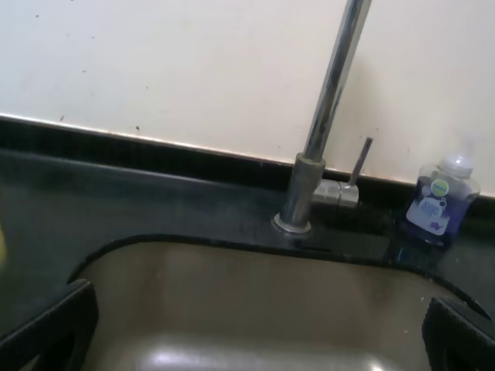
Which side of the faucet at pixel (329,114), right or left, should a spoon go if it must sit between the faucet at pixel (329,114) and the soap bottle at pixel (437,196) in the picture? right
A scanner reads this picture one horizontal line at a time, beginning with the top line. Which of the faucet at pixel (329,114) or the soap bottle at pixel (437,196) does it reach first? the faucet
If y coordinates were measured upward from the bottom edge of the photo, which of the faucet at pixel (329,114) or the soap bottle at pixel (437,196) would have the larger y? the faucet
To widen the gap between the faucet at pixel (329,114) and the soap bottle at pixel (437,196) by nudging only the soap bottle at pixel (437,196), which side of the soap bottle at pixel (437,196) do you touch, left or right, in the camera's view? left
